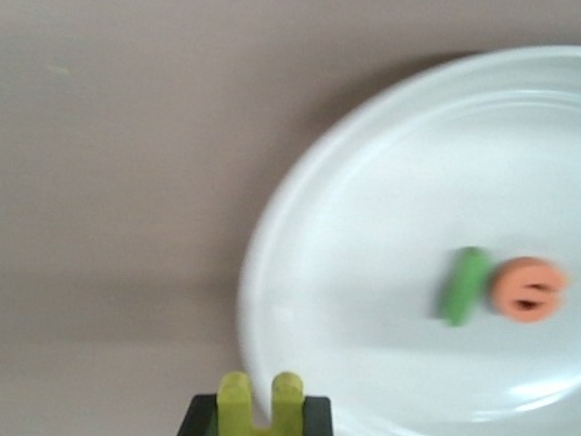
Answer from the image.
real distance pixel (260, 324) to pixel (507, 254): 0.099 m
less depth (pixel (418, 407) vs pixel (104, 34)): pixel (104, 34)
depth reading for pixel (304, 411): 0.147 m
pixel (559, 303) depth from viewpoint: 0.218 m
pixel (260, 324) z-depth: 0.215 m
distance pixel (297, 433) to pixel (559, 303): 0.127 m
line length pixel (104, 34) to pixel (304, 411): 0.142 m
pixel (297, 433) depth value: 0.147 m
